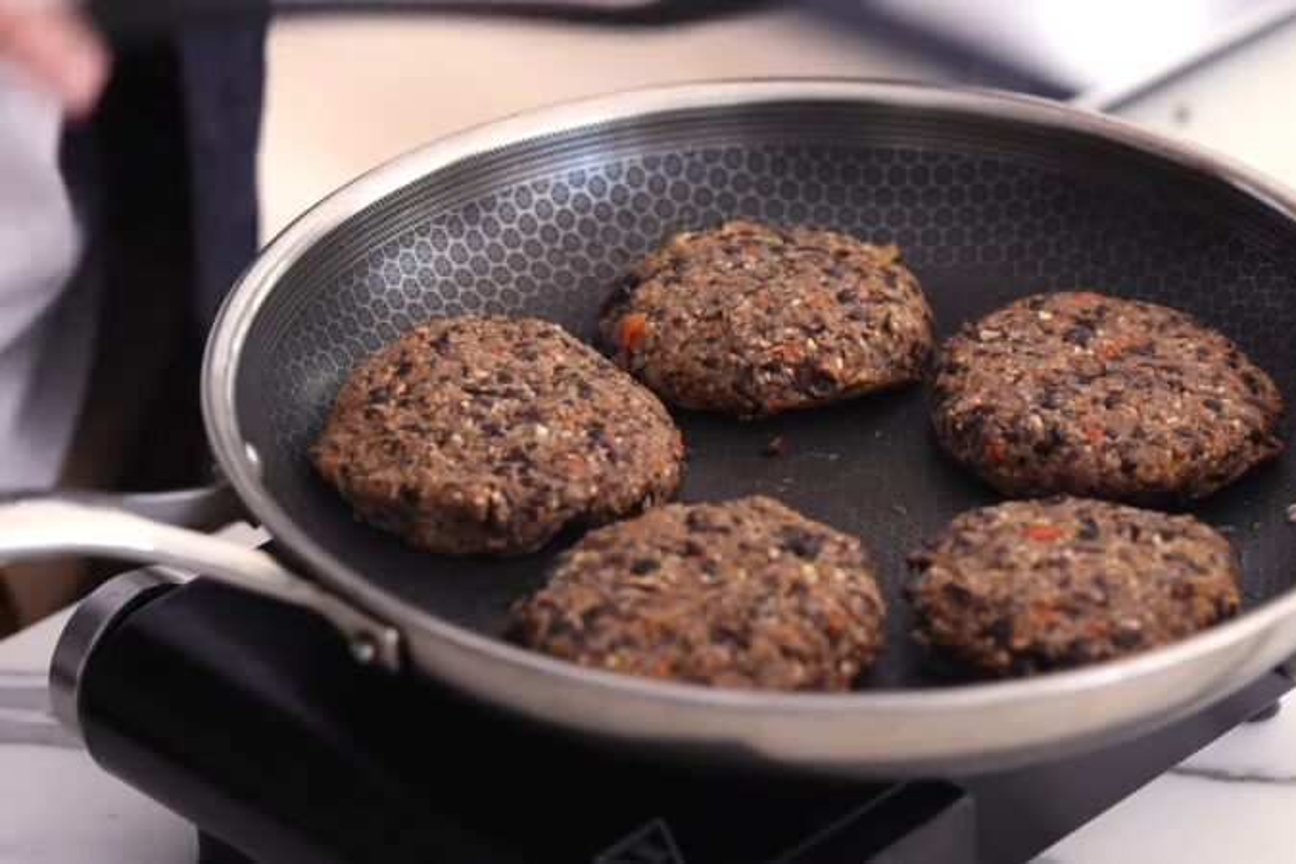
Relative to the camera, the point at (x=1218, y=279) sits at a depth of 33 in.
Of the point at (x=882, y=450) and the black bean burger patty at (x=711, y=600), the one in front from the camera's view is the black bean burger patty at (x=711, y=600).
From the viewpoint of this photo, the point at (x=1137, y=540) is 28 in away.
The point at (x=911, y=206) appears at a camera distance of 35 in.
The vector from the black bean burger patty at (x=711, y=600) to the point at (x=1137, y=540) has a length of 4 in.
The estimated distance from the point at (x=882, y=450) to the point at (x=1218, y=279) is 5 in.
